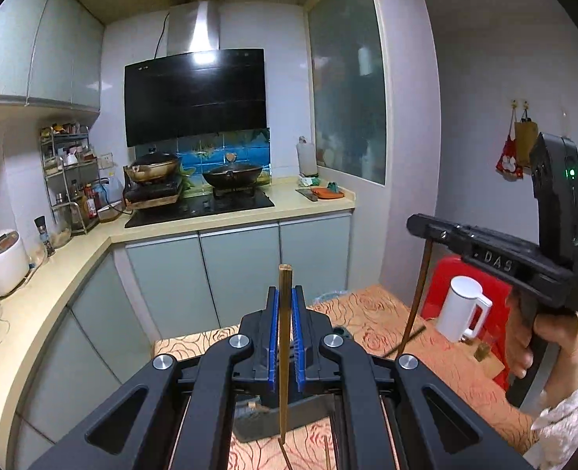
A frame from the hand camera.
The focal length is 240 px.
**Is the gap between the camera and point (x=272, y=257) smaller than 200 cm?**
yes

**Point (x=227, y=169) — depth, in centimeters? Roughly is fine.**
Maybe 111 cm.

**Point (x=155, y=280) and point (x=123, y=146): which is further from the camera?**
Point (x=123, y=146) is further.

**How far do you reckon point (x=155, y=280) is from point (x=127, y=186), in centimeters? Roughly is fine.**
That's roughly 66 cm.

